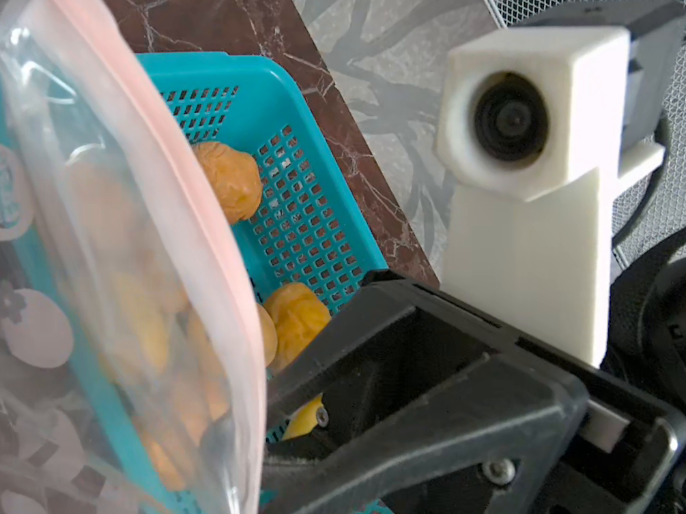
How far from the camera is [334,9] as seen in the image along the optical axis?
71.0cm

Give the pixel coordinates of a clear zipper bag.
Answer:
(94, 236)

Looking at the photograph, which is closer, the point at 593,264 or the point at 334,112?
the point at 593,264

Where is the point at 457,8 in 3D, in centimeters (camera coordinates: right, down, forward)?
(13.0, -28.3, 63.6)

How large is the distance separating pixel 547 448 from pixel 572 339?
0.104 ft

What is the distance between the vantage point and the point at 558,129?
11.2 cm

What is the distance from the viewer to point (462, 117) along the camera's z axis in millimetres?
127

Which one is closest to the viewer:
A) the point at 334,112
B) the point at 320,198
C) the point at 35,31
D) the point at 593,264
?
the point at 35,31

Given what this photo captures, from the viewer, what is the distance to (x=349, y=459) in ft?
0.34

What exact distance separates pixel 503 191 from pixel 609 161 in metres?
0.02

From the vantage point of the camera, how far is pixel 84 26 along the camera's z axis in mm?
75

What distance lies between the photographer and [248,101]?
1.271ft

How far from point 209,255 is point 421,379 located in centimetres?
9.3

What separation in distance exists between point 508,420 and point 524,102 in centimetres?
6.9

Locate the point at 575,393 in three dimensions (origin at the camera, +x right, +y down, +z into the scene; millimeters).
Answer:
(56, 33, 126)

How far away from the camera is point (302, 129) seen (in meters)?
0.39

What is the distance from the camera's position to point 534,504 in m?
0.14

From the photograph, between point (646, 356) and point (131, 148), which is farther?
point (646, 356)
